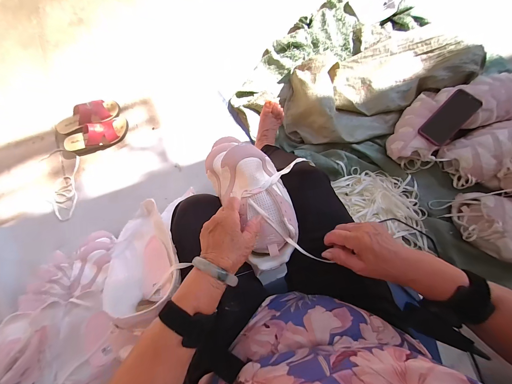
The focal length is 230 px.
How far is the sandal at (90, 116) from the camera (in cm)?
85.0
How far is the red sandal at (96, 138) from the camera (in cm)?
82.7
